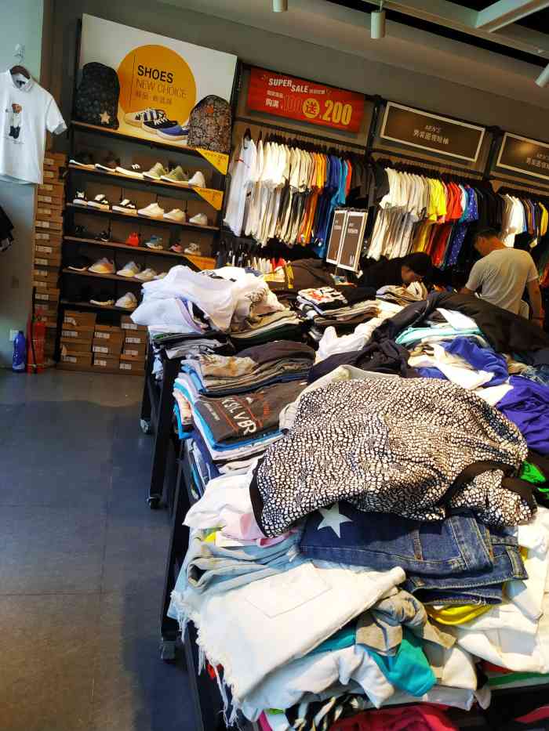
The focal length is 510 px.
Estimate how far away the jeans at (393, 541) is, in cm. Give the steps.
Edges: (298, 545), (523, 566)
True size ≈ 43.2 cm
Size in the image = sqrt((523 - 298)^2 + (566 - 545)^2) = 226 px
Distance from the camera = focal length * true size / size in the image = 510 * 43.2 / 226 = 97.5 cm
